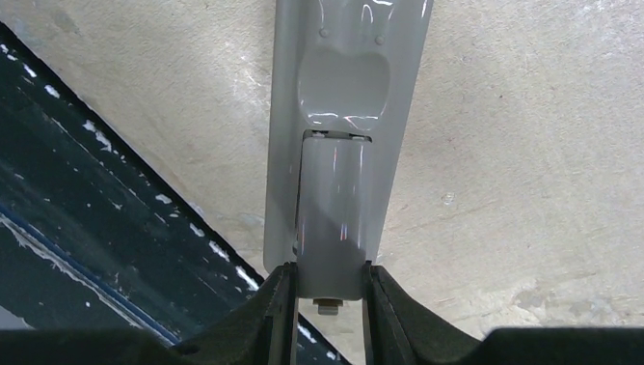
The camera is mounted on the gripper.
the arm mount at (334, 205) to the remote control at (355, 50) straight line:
5.0 centimetres.
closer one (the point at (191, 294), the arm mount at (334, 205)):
The arm mount at (334, 205).
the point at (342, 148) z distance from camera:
13.8 centimetres.
